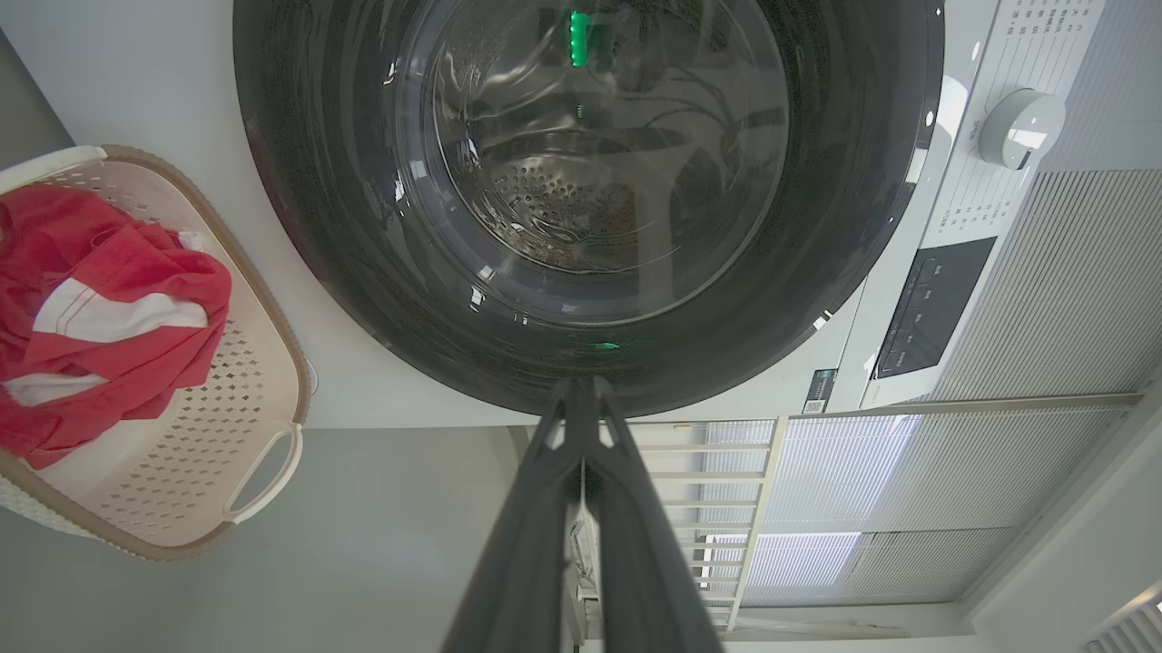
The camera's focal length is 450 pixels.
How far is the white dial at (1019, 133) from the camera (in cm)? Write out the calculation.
Real span ≈ 5.5 cm
Edges: (1009, 168), (1033, 90)
Span in the image = sqrt((1033 - 1009)^2 + (168 - 90)^2) = 82 px
Distance from the camera = focal length * real span / span in the image = 450 * 5.5 / 82 = 30.2 cm
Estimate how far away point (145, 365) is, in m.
0.296
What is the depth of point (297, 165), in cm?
32.5
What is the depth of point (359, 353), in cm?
46.9
